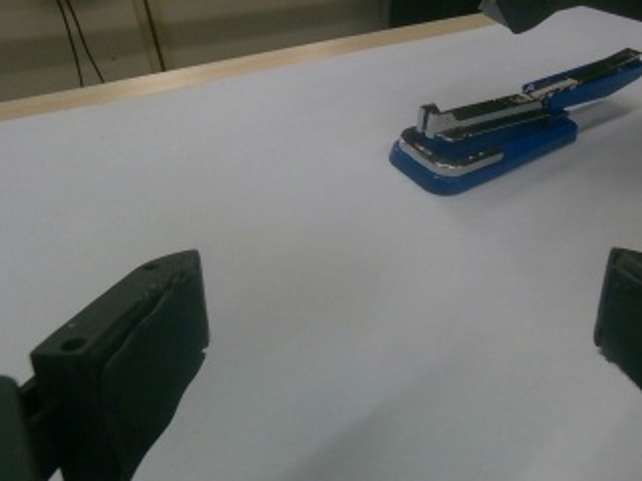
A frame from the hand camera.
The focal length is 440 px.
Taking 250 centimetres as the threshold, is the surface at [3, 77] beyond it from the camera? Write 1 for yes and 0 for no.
0
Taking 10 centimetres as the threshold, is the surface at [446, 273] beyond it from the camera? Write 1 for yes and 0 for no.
1
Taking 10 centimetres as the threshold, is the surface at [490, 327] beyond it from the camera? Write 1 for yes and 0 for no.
1
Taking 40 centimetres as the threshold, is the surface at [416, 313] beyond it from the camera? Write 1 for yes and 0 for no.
0
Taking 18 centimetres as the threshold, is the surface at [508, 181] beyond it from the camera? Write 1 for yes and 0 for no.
1
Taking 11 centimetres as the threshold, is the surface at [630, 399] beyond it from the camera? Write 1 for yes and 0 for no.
1
